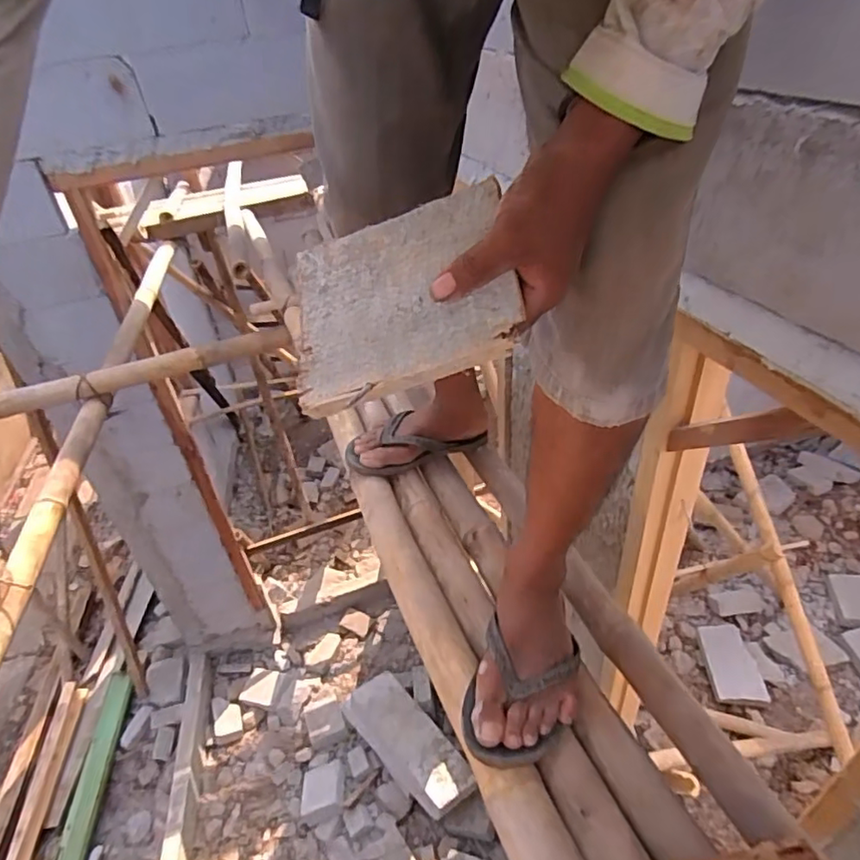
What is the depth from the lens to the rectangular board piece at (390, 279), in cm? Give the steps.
Edges: (299, 361), (519, 284)
Real size parallel to the image plane ≈ 16.6 cm
Size in the image = sqrt((519 - 299)^2 + (361 - 284)^2) = 233 px
Focal length ≈ 590 px
Distance = focal length * real size / size in the image = 590 * 16.6 / 233 = 42.0 cm
